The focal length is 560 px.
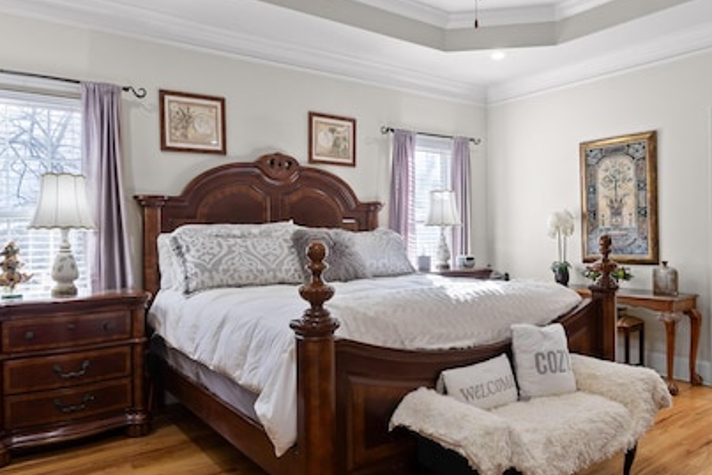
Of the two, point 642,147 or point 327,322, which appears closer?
point 327,322

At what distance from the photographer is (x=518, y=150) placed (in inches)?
226

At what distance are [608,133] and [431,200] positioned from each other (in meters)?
1.64

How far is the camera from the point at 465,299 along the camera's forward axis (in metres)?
2.58

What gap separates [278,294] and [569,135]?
357 cm

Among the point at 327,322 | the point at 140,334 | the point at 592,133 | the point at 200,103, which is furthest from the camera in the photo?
the point at 592,133

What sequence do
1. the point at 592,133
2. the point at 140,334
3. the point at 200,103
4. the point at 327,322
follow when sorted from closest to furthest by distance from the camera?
the point at 327,322 < the point at 140,334 < the point at 200,103 < the point at 592,133

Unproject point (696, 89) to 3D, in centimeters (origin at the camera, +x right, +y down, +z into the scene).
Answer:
(264, -114, 442)

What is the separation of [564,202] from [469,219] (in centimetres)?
93

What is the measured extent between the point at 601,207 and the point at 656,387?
2.85m

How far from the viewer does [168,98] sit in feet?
13.3

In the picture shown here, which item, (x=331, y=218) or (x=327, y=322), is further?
(x=331, y=218)

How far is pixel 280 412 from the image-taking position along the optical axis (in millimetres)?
2048

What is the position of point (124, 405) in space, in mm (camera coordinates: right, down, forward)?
(-1375, 1003, 3316)

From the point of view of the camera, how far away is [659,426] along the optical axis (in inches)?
133

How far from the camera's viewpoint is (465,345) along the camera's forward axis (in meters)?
2.52

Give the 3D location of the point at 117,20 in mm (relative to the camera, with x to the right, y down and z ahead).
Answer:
(-1581, -1433, 3859)

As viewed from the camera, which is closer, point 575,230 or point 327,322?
point 327,322

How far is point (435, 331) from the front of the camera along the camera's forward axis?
2415 millimetres

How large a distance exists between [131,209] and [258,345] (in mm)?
2046

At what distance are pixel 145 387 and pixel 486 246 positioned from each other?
12.6 feet

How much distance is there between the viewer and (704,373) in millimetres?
4326

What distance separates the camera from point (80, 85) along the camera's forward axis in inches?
145
